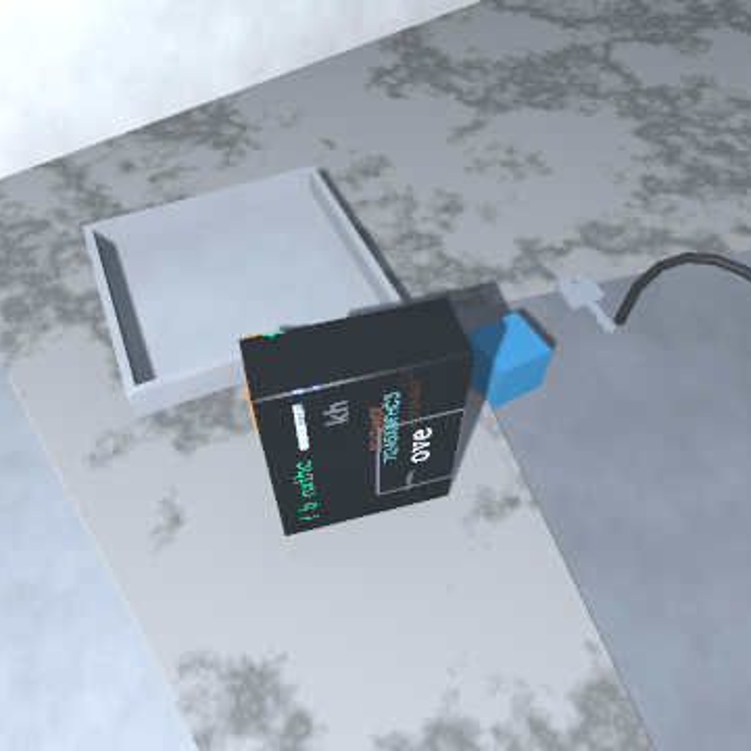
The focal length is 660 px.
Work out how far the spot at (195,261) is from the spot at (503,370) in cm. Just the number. 21.9
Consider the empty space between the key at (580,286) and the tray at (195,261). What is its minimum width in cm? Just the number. 10.1
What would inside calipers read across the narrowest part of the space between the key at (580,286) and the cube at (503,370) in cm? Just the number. 5.4
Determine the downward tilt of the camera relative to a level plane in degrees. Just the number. 52
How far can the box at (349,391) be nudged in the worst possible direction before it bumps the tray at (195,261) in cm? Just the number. 6.8
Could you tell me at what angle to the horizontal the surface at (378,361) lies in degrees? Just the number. 2
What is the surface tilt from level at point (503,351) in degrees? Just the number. 1
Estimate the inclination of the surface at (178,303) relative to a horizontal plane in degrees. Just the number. 0
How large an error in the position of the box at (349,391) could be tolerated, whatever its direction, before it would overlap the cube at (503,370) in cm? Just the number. 4.3
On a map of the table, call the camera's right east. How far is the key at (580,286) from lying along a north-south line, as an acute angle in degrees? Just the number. 20
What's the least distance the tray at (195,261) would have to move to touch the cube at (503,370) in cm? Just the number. 4.6
